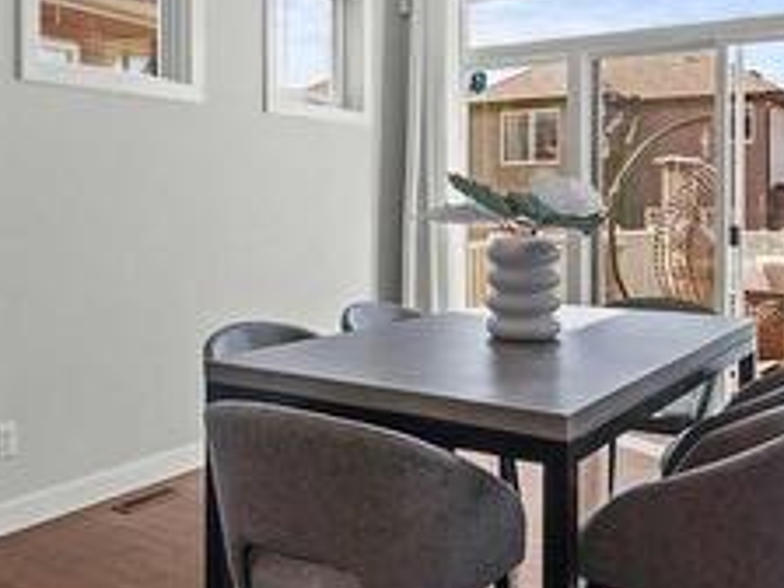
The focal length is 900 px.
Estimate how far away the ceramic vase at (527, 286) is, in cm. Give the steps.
Edge pixels: (523, 231), (523, 342)
Actual size ≈ 27.6 cm
Size in the image = 342 - 231 = 111 px
Distance = focal length · actual size / size in the image = 900 · 27.6 / 111 = 223.8 cm
